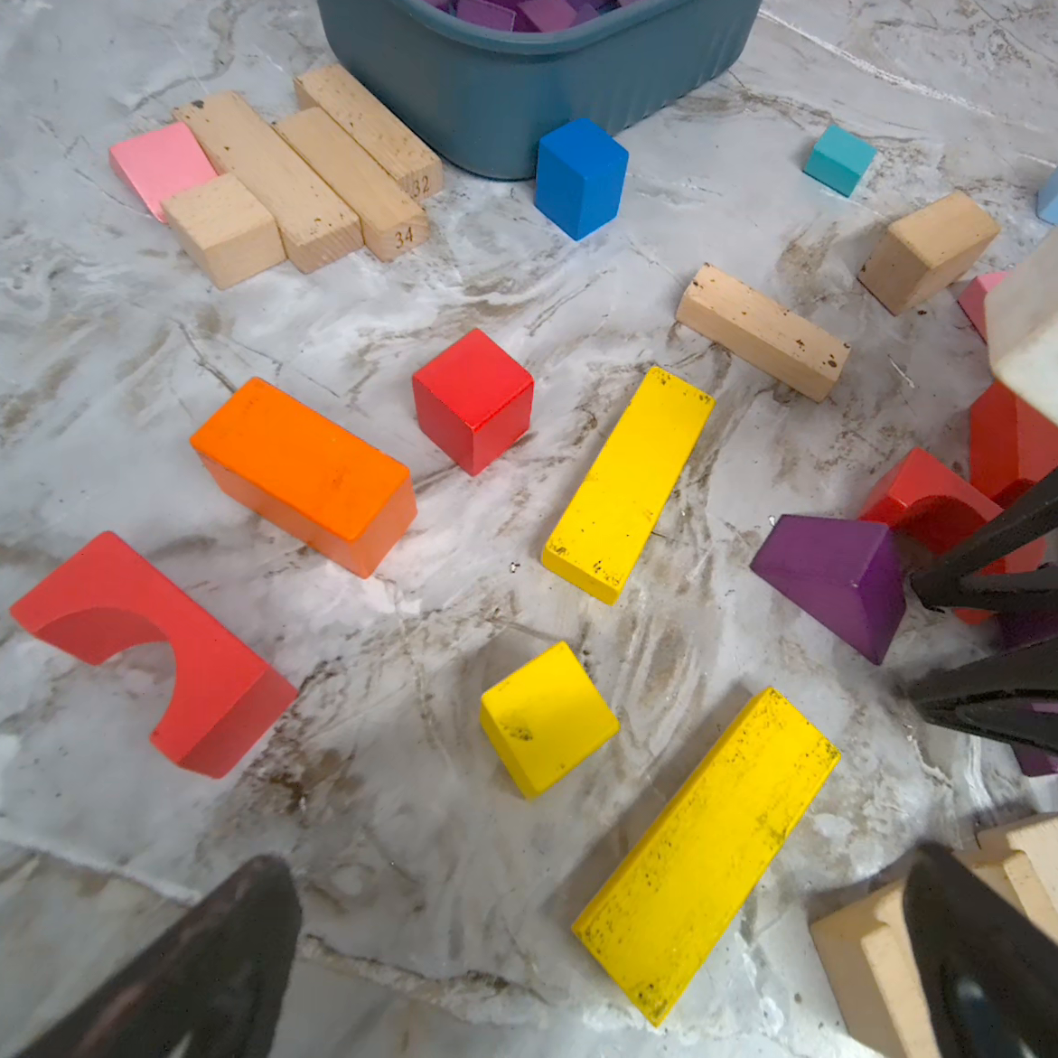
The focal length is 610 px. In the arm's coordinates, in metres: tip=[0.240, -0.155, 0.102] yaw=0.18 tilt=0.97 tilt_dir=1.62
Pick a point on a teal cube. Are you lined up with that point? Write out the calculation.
Teal cube: pixel (843, 156)
Going straight down, the gripper lands at: (544, 879)
Gap right in the picture ≈ 0.142 m
Gap up in the picture ≈ 0.313 m
Picture right, in the arm's axes = (cos(yaw), sin(yaw)) = (cos(0.18), sin(0.18)) = (0.984, 0.179)
Picture up, in the arm's axes = (-sin(yaw), cos(yaw)) = (-0.179, 0.984)
Move = gap right × picture right + gap up × picture up = 0.142 × (0.984, 0.179) + 0.313 × (-0.179, 0.984) = (0.084, 0.333) m
New position = tip + move = (0.240, -0.155) + (0.084, 0.333) = (0.324, 0.178) m
Distance to move = √(0.084² + 0.333²) = 0.343 m
Lined up (within 0.02 m)? 0.343 ≥ 0.02, so no
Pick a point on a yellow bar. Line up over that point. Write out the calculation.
Yellow bar: pixel (650, 928)
Going straight down, the gripper lands at: (544, 879)
Gap right in the picture ≈ 0.026 m
Gap up in the picture ≈ -0.011 m
Picture right, in the arm's axes = (cos(yaw), sin(yaw)) = (cos(0.18), sin(0.18)) = (0.984, 0.179)
Picture up, in the arm's axes = (-sin(yaw), cos(yaw)) = (-0.179, 0.984)
Move = gap right × picture right + gap up × picture up = 0.026 × (0.984, 0.179) + (-0.011) × (-0.179, 0.984) = (0.028, -0.006) m
New position = tip + move = (0.240, -0.155) + (0.028, -0.006) = (0.268, -0.161) m
Distance to move = √(0.028² + (-0.006)²) = 0.029 m
Already lined up (within 0.02 m)? 0.029 ≥ 0.02, so no
